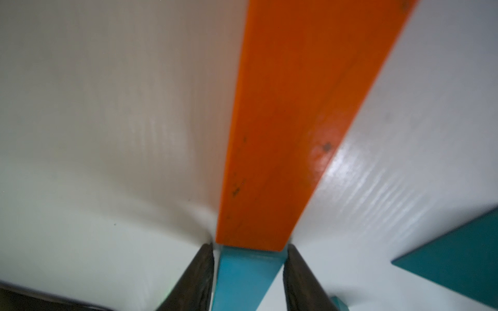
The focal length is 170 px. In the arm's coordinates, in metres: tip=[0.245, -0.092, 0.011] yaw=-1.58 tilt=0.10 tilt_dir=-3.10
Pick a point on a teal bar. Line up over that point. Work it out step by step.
Teal bar: at (242, 279)
Where the gripper would land: (248, 252)
Offset right in the image ≈ -0.003 m
Offset up in the image ≈ -0.001 m
Image right, in the arm's axes = (cos(yaw), sin(yaw)) = (cos(-1.58), sin(-1.58)) = (-0.009, -1.000)
Image up, in the arm's axes = (-sin(yaw), cos(yaw)) = (1.000, -0.009)
Move = offset right * image right + offset up * image up = -0.003 * (-0.009, -1.000) + (-0.001) * (1.000, -0.009) = (-0.001, 0.003) m
Goal = tip + move = (0.245, -0.092) + (-0.001, 0.003) = (0.244, -0.089) m
Distance to move = sqrt((-0.001)^2 + 0.003^2) = 0.003 m
Lined up before moving (within 0.02 m)? 0.003 < 0.02, so yes
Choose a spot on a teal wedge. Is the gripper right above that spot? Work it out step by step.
Teal wedge: at (452, 258)
Where the gripper would land: (248, 252)
Offset right in the image ≈ 0.097 m
Offset up in the image ≈ 0.010 m (measured parallel to the ground, though from here the point appears below the landing spot)
Image right, in the arm's axes = (cos(yaw), sin(yaw)) = (cos(-1.58), sin(-1.58)) = (-0.009, -1.000)
Image up, in the arm's axes = (-sin(yaw), cos(yaw)) = (1.000, -0.009)
Move = offset right * image right + offset up * image up = 0.097 * (-0.009, -1.000) + 0.010 * (1.000, -0.009) = (0.009, -0.097) m
Goal = tip + move = (0.245, -0.092) + (0.009, -0.097) = (0.254, -0.189) m
Distance to move = sqrt(0.009^2 + (-0.097)^2) = 0.097 m
Lined up (within 0.02 m)? 0.097 >= 0.02, so no
